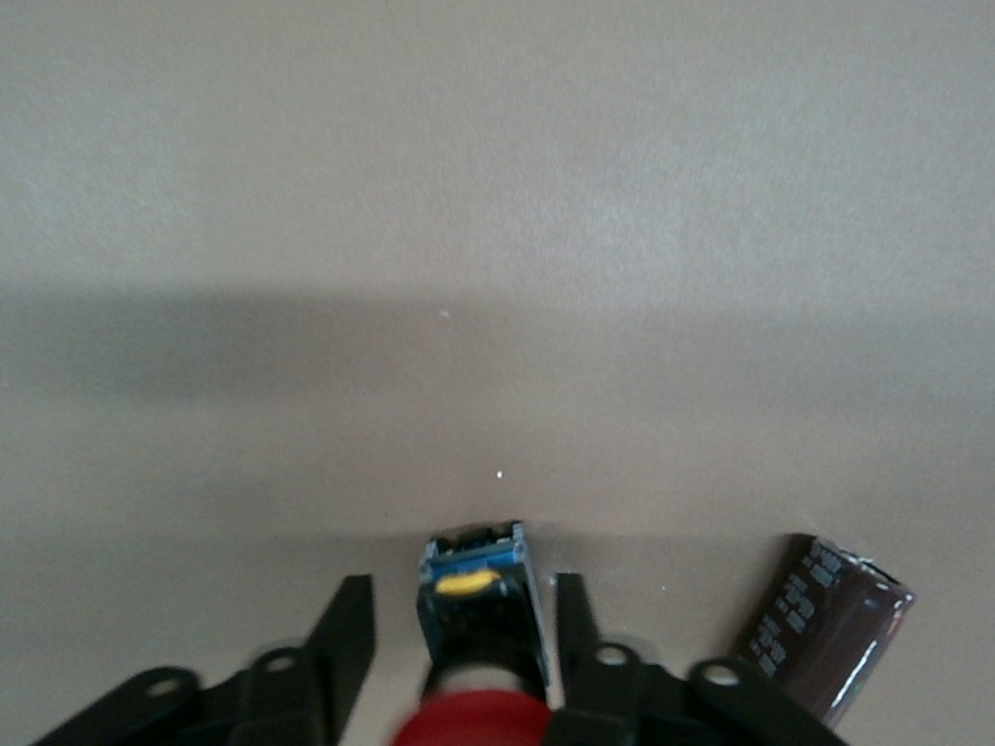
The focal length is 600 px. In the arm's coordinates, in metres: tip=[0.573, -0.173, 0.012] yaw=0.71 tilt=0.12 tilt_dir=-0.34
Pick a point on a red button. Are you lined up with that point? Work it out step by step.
Red button: pixel (474, 721)
Where the gripper would land: (464, 607)
Error right in the picture ≈ 0.003 m
Error up in the picture ≈ 0.008 m (as if seen from straight overhead; perspective puts the point's pixel below the landing spot)
Picture right, in the arm's axes = (cos(yaw), sin(yaw)) = (cos(0.71), sin(0.71)) = (0.758, 0.652)
Picture up, in the arm's axes = (-sin(yaw), cos(yaw)) = (-0.652, 0.758)
Move = error right × picture right + error up × picture up = 0.003 × (0.758, 0.652) + 0.008 × (-0.652, 0.758) = (-0.003, 0.008) m
Goal = tip + move = (0.573, -0.173) + (-0.003, 0.008) = (0.570, -0.165) m
Distance to move = √((-0.003)² + 0.008²) = 0.009 m
Lined up (within 0.02 m)? 0.009 < 0.02, so yes
